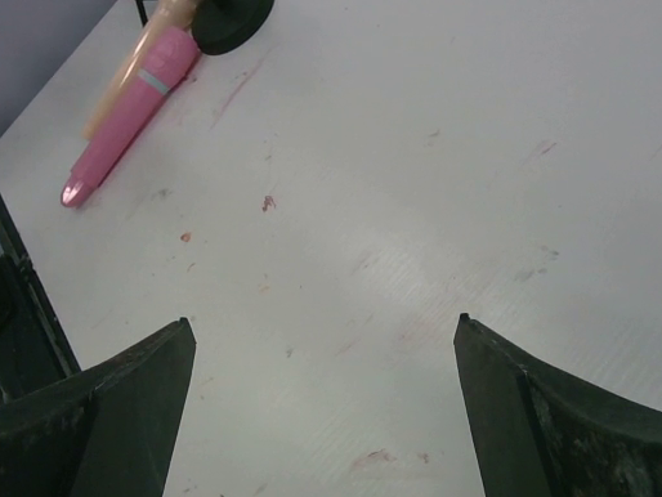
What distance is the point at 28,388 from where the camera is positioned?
50.0 cm

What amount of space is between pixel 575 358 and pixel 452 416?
77mm

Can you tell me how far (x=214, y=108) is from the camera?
0.540 m

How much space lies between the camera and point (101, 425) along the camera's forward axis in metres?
0.092

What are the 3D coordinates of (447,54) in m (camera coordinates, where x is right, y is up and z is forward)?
(0.095, 0.158, 0.415)

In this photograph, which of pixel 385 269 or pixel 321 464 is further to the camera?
pixel 385 269

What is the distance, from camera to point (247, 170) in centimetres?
47.4

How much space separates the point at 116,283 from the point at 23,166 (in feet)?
1.074

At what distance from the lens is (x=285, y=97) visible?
1.612 feet

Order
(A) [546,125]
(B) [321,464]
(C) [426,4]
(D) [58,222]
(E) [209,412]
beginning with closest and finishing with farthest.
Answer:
(B) [321,464]
(A) [546,125]
(E) [209,412]
(C) [426,4]
(D) [58,222]

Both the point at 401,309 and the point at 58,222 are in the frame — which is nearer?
the point at 401,309

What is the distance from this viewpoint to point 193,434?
38.0cm

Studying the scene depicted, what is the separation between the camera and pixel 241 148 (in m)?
0.490

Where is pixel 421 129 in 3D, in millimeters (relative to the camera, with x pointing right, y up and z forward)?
(71, 92, 395)

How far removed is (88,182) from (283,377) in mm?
355

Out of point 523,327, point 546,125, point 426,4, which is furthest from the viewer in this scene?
point 426,4

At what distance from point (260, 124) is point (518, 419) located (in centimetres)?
43.9

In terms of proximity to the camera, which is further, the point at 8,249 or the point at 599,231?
the point at 8,249

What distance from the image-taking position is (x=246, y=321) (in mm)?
400

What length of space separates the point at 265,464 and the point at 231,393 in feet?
0.203

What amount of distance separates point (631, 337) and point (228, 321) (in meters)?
0.285

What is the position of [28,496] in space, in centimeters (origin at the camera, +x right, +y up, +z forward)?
(-4.3, -3.5, 7.1)

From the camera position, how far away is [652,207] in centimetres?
28.9
